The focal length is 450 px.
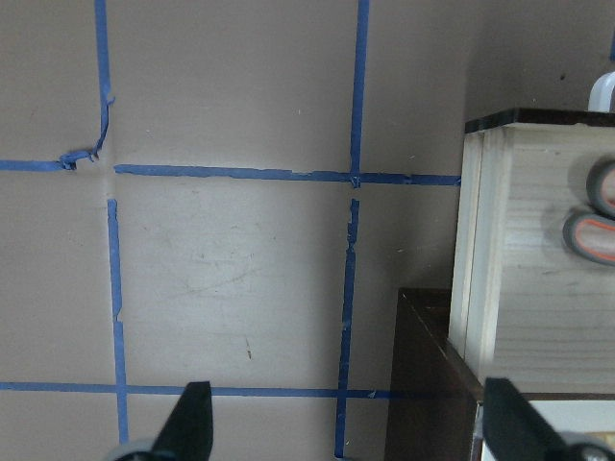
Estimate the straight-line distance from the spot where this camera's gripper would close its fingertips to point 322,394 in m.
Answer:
0.352

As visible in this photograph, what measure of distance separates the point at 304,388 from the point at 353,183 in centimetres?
22.9

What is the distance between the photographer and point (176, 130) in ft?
1.405

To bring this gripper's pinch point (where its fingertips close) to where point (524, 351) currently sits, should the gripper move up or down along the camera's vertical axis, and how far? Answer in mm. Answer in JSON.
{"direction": "down", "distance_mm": 36}

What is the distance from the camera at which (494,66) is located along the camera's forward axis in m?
0.423

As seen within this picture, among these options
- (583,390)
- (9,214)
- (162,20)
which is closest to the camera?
(583,390)

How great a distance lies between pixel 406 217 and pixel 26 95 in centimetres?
38.4

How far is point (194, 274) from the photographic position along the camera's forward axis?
0.458 meters

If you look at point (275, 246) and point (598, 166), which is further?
point (275, 246)

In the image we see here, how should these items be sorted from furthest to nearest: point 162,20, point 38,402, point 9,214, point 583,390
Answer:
point 38,402 → point 9,214 → point 162,20 → point 583,390

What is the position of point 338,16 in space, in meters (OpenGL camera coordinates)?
(0.026, 0.199, -0.411)

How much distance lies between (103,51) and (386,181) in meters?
0.294

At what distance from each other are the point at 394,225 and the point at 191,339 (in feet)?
0.802

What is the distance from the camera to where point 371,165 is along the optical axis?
440mm

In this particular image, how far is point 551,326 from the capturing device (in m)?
0.347

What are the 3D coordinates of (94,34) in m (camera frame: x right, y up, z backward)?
(-0.198, 0.183, -0.409)

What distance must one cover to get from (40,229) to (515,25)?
0.500 m

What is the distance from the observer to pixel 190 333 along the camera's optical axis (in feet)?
1.548

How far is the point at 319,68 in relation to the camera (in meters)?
0.420

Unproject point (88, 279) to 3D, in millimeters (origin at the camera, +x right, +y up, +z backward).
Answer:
(-227, -49, -457)

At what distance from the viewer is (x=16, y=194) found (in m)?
0.437

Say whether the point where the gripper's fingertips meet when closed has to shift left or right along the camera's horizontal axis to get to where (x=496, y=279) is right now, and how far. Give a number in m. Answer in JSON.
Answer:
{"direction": "right", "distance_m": 0.109}

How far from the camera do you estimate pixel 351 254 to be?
45.8 centimetres

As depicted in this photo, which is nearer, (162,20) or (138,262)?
(162,20)

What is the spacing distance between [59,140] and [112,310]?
17.8 cm

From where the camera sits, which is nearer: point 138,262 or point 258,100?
point 258,100

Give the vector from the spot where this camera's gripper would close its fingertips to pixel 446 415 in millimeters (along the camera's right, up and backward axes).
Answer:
(84, -72, -155)
